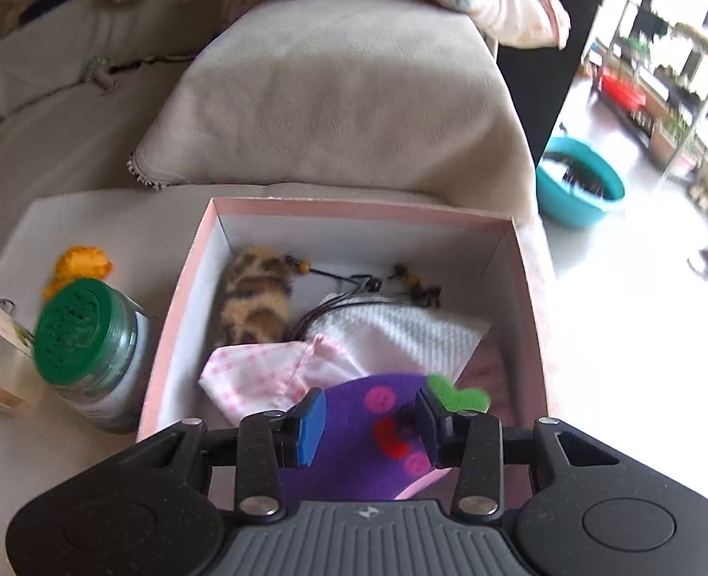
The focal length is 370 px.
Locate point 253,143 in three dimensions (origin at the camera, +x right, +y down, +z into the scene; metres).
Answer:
(-0.084, -0.121, 0.287)

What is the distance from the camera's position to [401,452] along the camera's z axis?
120mm

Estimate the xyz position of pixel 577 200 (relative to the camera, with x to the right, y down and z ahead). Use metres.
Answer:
(0.657, -0.269, 0.933)

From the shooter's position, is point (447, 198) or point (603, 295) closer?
point (447, 198)

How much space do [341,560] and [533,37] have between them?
21.52 inches

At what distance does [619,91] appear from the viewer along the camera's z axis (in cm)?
158.9

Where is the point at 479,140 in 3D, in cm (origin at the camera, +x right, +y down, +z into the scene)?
(9.4, -11.2, 25.4)

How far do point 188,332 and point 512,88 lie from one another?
873 mm

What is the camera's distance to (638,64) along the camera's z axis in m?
1.344

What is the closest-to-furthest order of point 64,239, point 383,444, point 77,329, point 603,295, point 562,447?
point 562,447 < point 383,444 < point 77,329 < point 64,239 < point 603,295

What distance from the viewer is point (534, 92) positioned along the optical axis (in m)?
0.727

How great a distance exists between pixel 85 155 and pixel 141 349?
1.683 ft

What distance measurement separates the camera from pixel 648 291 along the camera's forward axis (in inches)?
36.51

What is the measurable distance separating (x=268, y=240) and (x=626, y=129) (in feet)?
7.351

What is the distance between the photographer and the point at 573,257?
98.4 centimetres

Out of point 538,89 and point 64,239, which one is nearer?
point 64,239

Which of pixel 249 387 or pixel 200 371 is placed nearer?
pixel 249 387

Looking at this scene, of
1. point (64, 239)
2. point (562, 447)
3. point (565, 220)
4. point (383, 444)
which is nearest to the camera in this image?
point (562, 447)

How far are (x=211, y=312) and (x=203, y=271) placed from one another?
0.098 ft

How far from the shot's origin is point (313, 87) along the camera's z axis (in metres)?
0.243

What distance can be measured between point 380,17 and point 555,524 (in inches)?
12.56

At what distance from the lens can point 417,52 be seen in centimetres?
22.0

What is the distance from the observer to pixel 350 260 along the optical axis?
0.258 m
